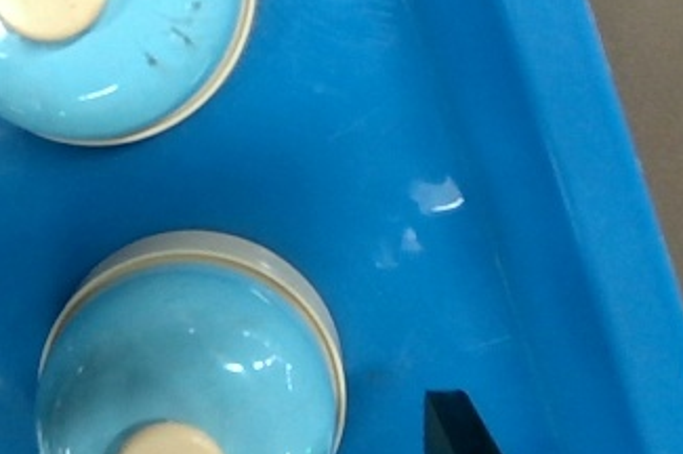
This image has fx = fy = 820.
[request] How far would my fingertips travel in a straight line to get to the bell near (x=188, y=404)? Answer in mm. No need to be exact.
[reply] 24 millimetres
